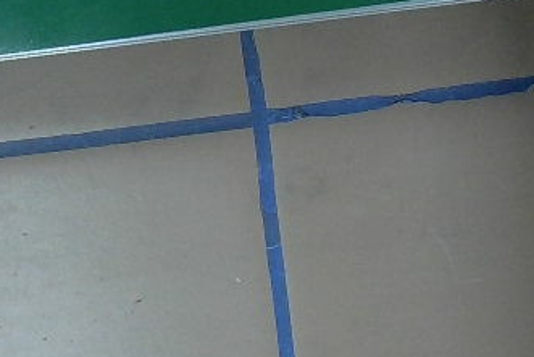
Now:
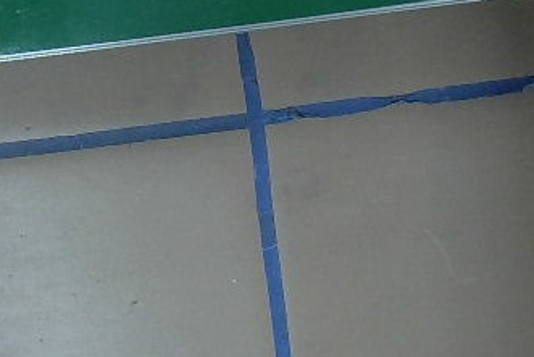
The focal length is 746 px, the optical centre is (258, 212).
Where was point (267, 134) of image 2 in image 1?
[271, 133]
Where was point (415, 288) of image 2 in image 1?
[419, 287]
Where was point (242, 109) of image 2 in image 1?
[247, 108]
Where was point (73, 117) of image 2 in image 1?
[77, 115]
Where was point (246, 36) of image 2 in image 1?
[250, 35]
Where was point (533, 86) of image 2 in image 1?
out of view
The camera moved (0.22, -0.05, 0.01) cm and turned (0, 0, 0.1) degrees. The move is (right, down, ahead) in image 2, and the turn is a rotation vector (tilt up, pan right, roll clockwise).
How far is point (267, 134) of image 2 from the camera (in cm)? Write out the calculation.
Same point in image 1: (271, 133)
Lens distortion: small
With the camera's turn undone = (271, 133) rotated by (0, 0, -0.1) degrees = (271, 133)
Shift in x = 271 - 267 = 4 px, too small to triangulate
Depth ~ 48.8 cm
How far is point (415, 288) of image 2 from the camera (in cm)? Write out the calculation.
Same point in image 1: (419, 287)
Lens distortion: small
With the camera's turn undone = (419, 287) rotated by (0, 0, -0.1) degrees = (419, 287)
Shift in x = 419 - 415 = 4 px, too small to triangulate
Depth ~ 50.1 cm
